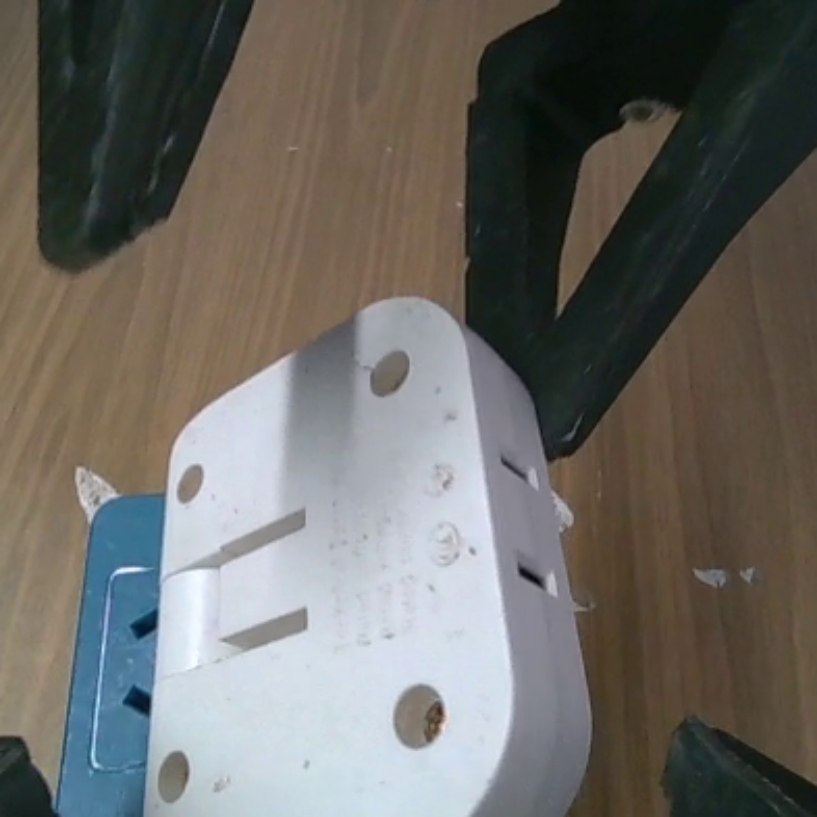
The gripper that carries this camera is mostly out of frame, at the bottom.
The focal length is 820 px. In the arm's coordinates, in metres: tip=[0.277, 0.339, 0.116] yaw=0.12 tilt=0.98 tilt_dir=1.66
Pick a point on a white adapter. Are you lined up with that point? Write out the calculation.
White adapter: pixel (373, 716)
Spot straight below the gripper: (358, 781)
Offset right in the picture ≈ 0.000 m
Offset up in the picture ≈ 0.002 m
Picture right, in the arm's axes = (cos(yaw), sin(yaw)) = (cos(0.12), sin(0.12)) = (0.993, 0.120)
Picture up, in the arm's axes = (-sin(yaw), cos(yaw)) = (-0.120, 0.993)
Move = offset right · picture right + offset up · picture up = 0.000 · (0.993, 0.120) + 0.002 · (-0.120, 0.993) = (0.000, 0.002) m
Goal = tip + move = (0.277, 0.339) + (0.000, 0.002) = (0.277, 0.341) m
Length of the move = √(0.000² + 0.002²) = 0.002 m
Lined up (within 0.02 m)? 0.002 < 0.02, so yes
